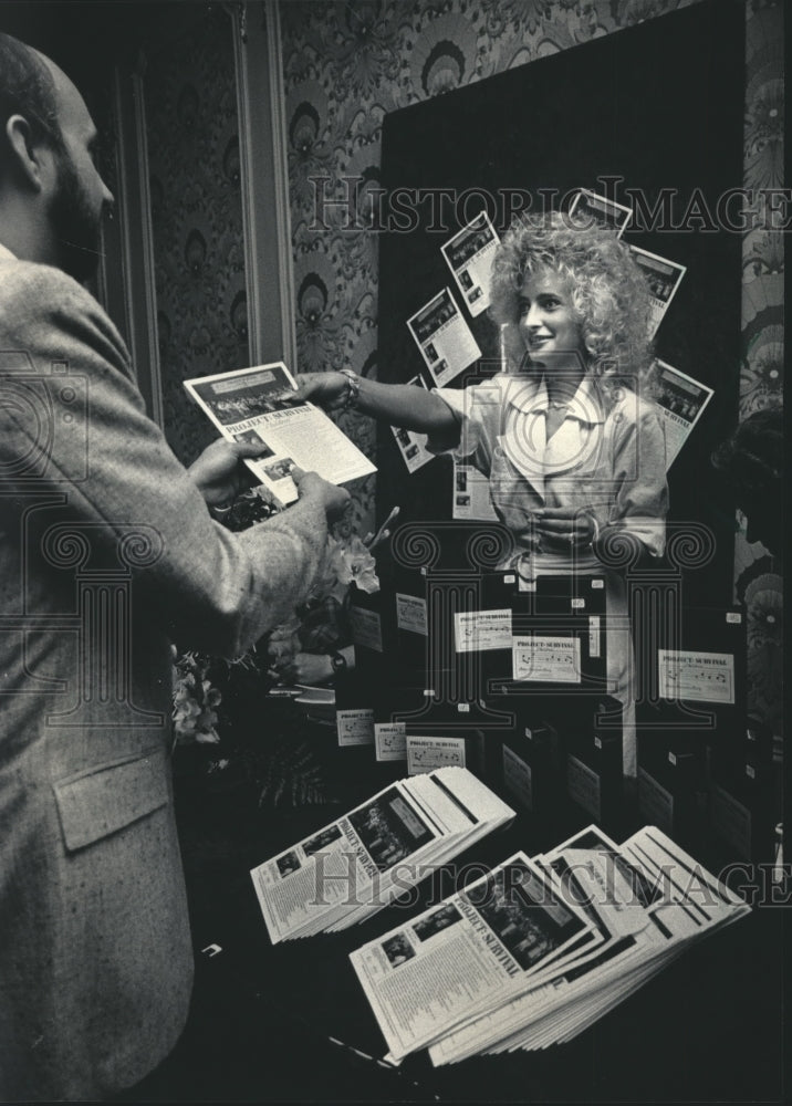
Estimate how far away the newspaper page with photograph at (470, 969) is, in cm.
105.5
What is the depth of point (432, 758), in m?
1.410
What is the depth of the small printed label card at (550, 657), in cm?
130.3
